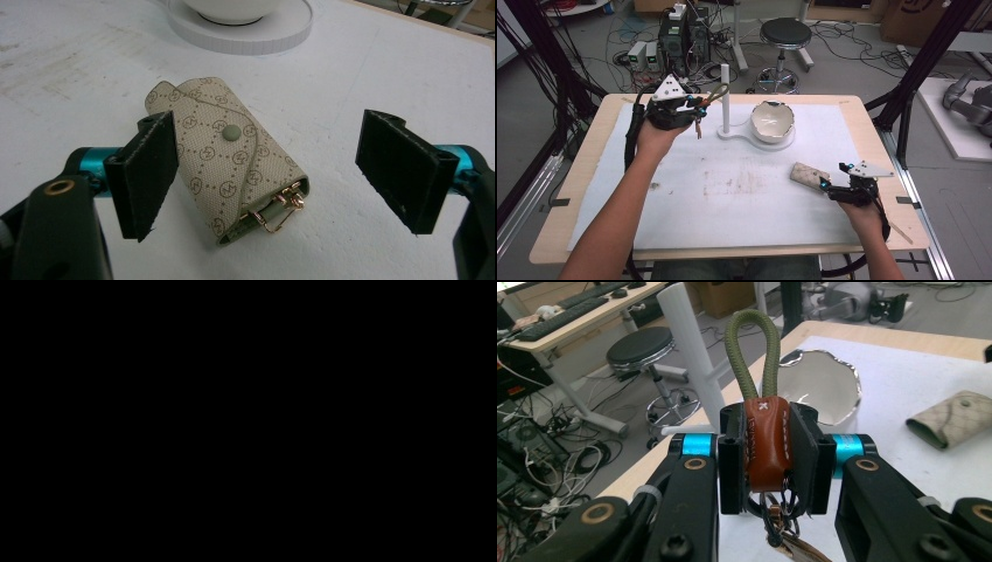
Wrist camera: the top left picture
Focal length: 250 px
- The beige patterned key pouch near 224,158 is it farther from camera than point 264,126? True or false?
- False.
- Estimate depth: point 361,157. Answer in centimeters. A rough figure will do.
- Approx. 11 centimeters.
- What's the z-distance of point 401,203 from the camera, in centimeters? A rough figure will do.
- Approx. 8 centimeters.
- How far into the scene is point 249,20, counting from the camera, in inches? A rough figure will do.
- Approx. 10 inches.
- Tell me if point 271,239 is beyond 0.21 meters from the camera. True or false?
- False.
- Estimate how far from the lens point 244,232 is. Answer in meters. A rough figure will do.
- Approx. 0.13 meters.
